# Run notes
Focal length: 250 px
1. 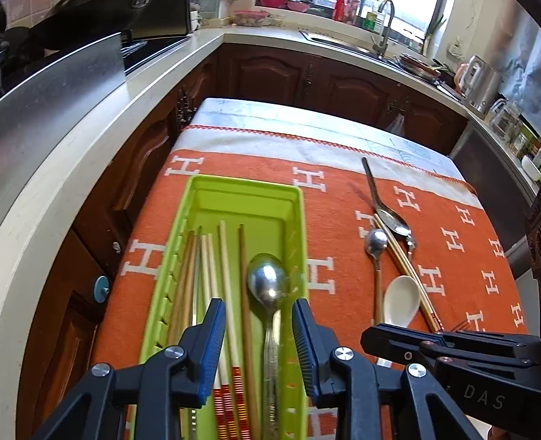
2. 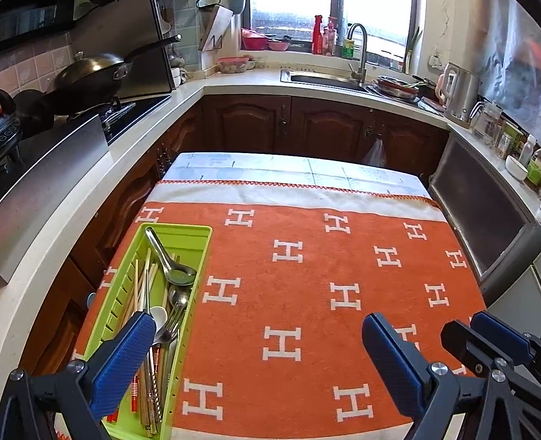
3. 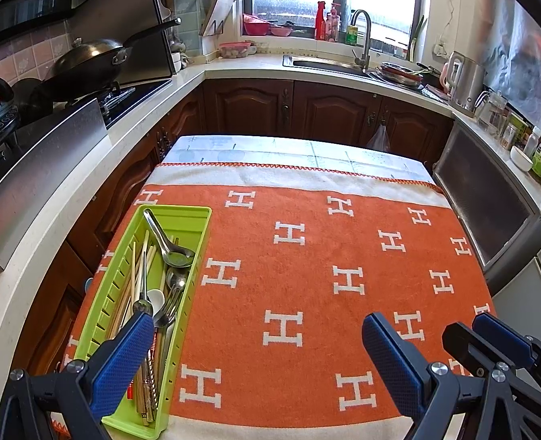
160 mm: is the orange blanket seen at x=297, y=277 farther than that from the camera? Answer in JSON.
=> {"estimate": true}
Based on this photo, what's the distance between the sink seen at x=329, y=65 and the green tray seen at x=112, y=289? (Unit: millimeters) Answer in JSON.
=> {"estimate_mm": 1300}
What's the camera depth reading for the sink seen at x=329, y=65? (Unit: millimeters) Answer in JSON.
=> {"estimate_mm": 1066}
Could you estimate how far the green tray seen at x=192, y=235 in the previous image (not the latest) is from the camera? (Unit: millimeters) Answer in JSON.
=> {"estimate_mm": 356}
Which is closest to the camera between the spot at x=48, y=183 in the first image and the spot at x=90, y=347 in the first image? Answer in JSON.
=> {"estimate": "spot at x=48, y=183 in the first image"}
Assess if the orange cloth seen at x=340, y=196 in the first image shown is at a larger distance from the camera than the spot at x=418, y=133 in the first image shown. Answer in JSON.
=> {"estimate": false}
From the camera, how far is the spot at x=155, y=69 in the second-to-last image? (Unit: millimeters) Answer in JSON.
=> {"estimate_mm": 715}
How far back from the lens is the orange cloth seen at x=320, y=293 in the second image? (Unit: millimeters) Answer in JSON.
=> {"estimate_mm": 330}
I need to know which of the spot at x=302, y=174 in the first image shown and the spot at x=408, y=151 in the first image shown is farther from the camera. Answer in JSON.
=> {"estimate": "spot at x=408, y=151 in the first image shown"}
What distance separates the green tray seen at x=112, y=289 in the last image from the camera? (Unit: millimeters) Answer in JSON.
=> {"estimate_mm": 259}
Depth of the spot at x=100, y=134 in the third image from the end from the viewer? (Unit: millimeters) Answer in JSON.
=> {"estimate_mm": 200}
